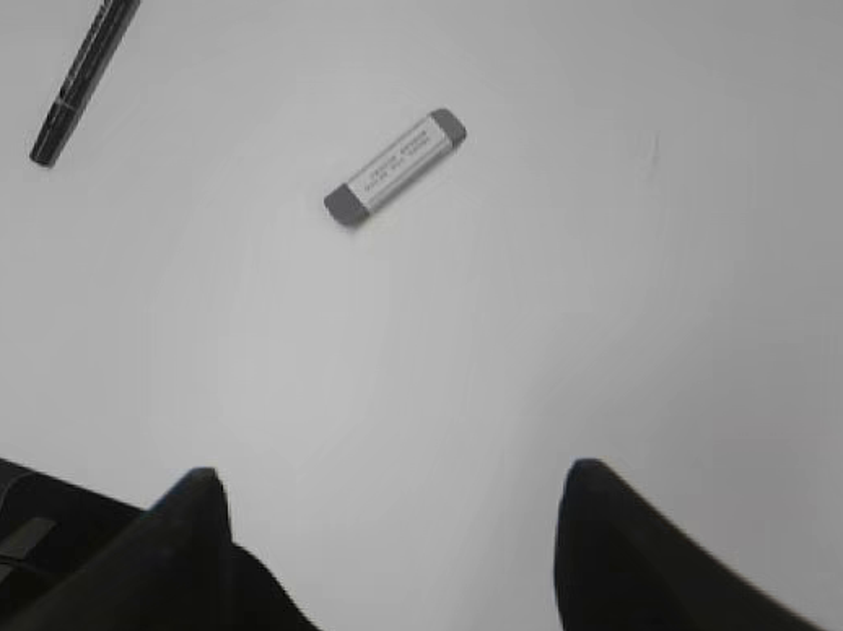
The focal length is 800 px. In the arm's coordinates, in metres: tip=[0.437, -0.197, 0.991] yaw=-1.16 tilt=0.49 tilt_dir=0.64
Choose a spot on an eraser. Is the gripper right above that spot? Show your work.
Eraser: pixel (435, 137)
Spot straight below the gripper: (449, 448)
Offset right in the image: about -0.004 m
Offset up in the image: about 0.126 m
Image right, in the arm's axes = (cos(yaw), sin(yaw)) = (cos(-1.16), sin(-1.16)) = (0.399, -0.917)
Image up, in the arm's axes = (-sin(yaw), cos(yaw)) = (0.917, 0.399)
Move = offset right * image right + offset up * image up = -0.004 * (0.399, -0.917) + 0.126 * (0.917, 0.399) = (0.114, 0.054) m
New position = tip + move = (0.437, -0.197) + (0.114, 0.054) = (0.551, -0.143) m
Distance to move = sqrt(0.114^2 + 0.054^2) = 0.126 m
Lined up (within 0.02 m)? 0.126 >= 0.02, so no
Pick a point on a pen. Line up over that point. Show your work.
Pen: pixel (98, 56)
Spot straight below the gripper: (449, 448)
Offset right in the image: about -0.145 m
Offset up in the image: about 0.166 m
Image right, in the arm's axes = (cos(yaw), sin(yaw)) = (cos(-1.16), sin(-1.16)) = (0.399, -0.917)
Image up, in the arm's axes = (-sin(yaw), cos(yaw)) = (0.917, 0.399)
Move = offset right * image right + offset up * image up = -0.145 * (0.399, -0.917) + 0.166 * (0.917, 0.399) = (0.094, 0.199) m
New position = tip + move = (0.437, -0.197) + (0.094, 0.199) = (0.531, 0.002) m
Distance to move = sqrt(0.094^2 + 0.199^2) = 0.220 m
Lined up already (within 0.02 m)? 0.220 >= 0.02, so no
